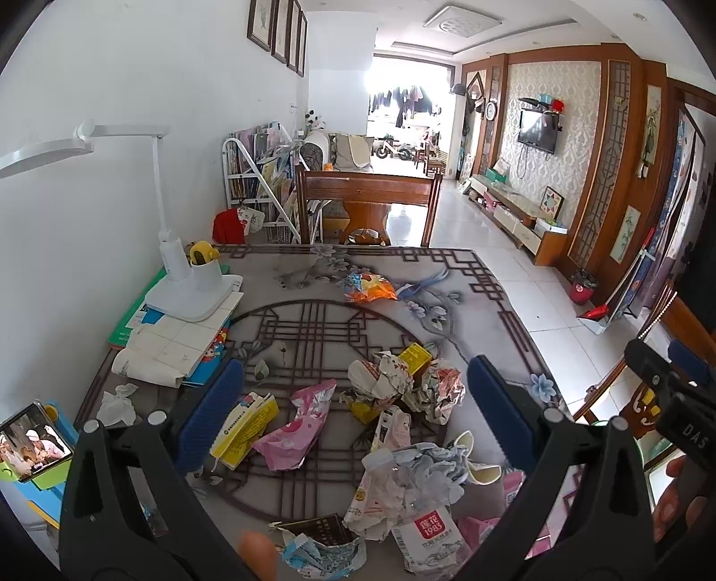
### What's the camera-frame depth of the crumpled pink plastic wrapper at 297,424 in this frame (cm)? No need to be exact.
31

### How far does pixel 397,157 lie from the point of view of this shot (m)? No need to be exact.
5.09

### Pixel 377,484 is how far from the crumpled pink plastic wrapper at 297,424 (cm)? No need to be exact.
12

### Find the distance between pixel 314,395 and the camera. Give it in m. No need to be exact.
0.36

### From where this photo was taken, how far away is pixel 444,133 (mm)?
4497

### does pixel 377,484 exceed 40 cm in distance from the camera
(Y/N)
N

